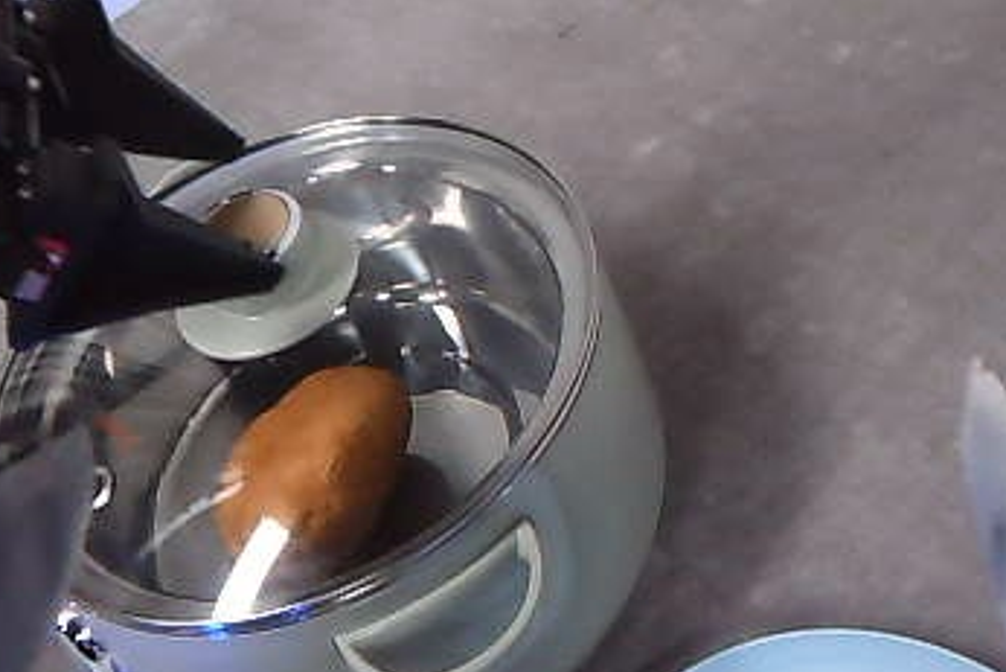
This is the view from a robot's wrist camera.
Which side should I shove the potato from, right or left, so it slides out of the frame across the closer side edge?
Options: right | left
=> right
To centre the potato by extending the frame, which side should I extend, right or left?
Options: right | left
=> left
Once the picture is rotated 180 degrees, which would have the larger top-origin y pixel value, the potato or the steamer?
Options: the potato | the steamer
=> the potato
